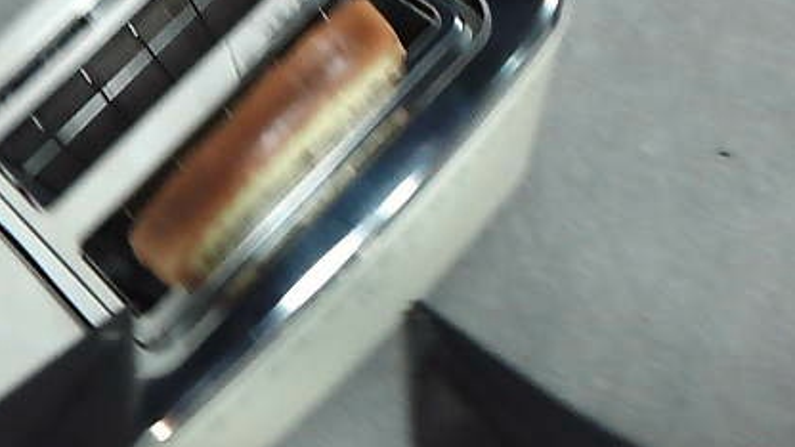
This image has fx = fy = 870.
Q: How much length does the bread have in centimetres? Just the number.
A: 10.2
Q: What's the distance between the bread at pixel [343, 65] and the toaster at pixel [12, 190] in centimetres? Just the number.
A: 12.4
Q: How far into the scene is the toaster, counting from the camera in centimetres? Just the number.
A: 29.9
